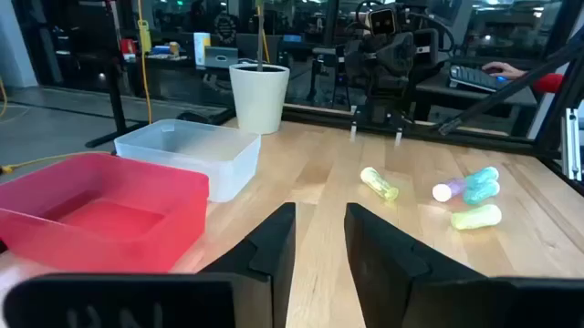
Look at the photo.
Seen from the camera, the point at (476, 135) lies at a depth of 66.8 cm.
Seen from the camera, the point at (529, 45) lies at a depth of 303.5 cm.
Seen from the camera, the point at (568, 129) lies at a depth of 55.4 cm.
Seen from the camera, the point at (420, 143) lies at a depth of 64.0 cm.
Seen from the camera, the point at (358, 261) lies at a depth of 9.0 cm.
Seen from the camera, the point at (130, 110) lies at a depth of 334.6 cm.
